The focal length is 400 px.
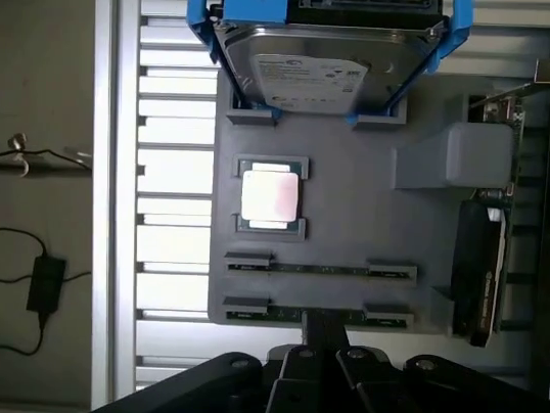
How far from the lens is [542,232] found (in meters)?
0.304

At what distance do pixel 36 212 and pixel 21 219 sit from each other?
49mm

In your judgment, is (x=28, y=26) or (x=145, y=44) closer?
(x=145, y=44)

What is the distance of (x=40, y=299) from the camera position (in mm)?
1198

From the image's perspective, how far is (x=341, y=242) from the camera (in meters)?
0.317

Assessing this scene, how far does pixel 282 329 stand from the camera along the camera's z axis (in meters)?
0.328

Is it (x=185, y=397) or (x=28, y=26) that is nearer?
(x=185, y=397)

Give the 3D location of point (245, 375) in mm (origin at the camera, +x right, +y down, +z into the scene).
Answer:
(-7, 42, 99)

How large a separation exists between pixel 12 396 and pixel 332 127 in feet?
4.527

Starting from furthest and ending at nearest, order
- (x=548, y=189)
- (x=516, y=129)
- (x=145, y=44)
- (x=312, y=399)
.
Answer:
(x=145, y=44), (x=548, y=189), (x=516, y=129), (x=312, y=399)

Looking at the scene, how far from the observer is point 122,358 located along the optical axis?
339 millimetres

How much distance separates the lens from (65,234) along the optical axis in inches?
46.70

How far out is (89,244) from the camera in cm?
118.1

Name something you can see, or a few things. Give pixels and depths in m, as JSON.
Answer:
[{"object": "ram", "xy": [282, 315], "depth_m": 0.312}, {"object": "grey plastic tray", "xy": [413, 216], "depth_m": 0.313}]

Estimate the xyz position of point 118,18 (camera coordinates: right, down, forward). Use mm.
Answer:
(-128, -153, 332)

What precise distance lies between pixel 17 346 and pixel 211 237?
3.951 ft

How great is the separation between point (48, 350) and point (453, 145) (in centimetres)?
135.0

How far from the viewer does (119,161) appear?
1.096 feet
